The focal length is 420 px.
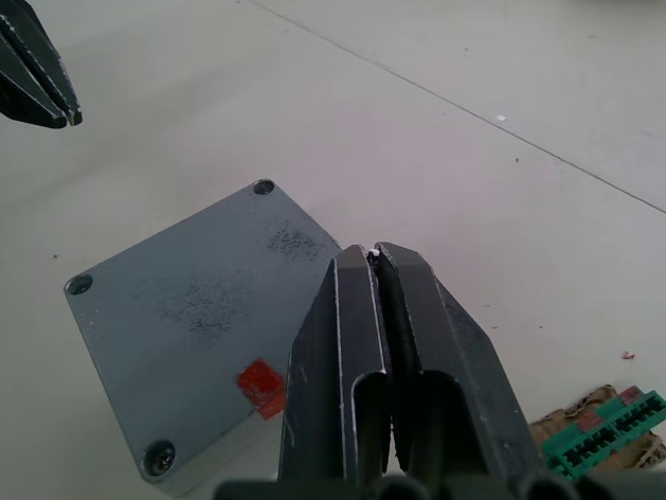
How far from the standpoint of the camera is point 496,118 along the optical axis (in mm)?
259

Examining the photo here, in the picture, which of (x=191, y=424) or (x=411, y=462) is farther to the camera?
(x=191, y=424)

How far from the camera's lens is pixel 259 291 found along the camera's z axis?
0.410 ft

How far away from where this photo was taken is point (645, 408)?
0.436 feet

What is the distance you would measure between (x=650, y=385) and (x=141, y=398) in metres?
0.167

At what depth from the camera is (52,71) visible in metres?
0.127

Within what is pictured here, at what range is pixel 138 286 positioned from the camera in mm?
129

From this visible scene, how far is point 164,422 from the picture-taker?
0.104 m

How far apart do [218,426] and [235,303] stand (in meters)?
0.035

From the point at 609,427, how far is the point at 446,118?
0.640ft

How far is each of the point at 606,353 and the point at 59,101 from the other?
0.209m

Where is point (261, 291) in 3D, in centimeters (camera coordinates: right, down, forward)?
(-2.2, 1.2, 12.5)

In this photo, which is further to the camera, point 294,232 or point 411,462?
point 294,232

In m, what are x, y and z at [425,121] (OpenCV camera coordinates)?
(0.059, -0.083, 0.264)

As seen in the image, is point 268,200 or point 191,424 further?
point 268,200

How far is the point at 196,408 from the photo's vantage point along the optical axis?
105 millimetres

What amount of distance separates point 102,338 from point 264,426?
2.09 inches

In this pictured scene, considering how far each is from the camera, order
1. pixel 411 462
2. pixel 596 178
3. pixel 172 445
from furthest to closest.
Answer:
pixel 596 178 > pixel 172 445 > pixel 411 462

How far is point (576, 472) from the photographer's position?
4.80 inches

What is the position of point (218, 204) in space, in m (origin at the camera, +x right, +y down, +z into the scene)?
(-0.041, -0.016, 0.149)

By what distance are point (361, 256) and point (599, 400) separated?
115mm

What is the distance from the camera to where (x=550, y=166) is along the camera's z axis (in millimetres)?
228

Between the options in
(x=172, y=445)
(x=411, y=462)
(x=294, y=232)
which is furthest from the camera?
(x=294, y=232)
